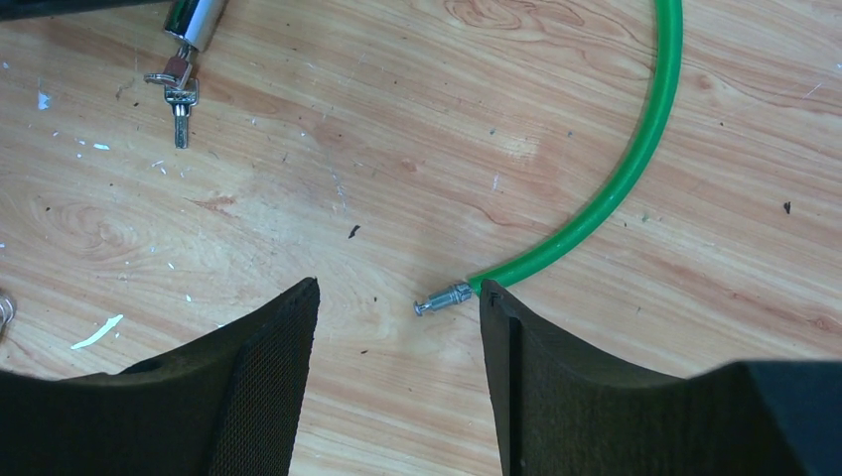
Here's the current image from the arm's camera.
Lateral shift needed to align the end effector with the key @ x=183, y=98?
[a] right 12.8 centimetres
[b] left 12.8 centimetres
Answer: b
